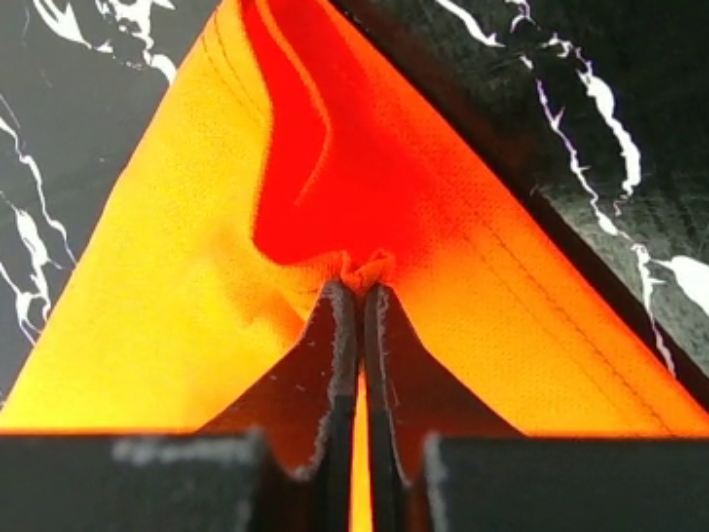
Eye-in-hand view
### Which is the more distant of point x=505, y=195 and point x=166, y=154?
point x=166, y=154

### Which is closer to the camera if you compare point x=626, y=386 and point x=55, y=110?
Point x=626, y=386, I think.

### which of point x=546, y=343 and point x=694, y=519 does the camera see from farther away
Point x=546, y=343, I'd say.

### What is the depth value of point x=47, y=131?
The camera is 248 millimetres from point x=47, y=131.

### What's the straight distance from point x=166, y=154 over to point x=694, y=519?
My estimate is 186 millimetres.

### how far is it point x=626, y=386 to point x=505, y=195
Somewhere around 49 millimetres.

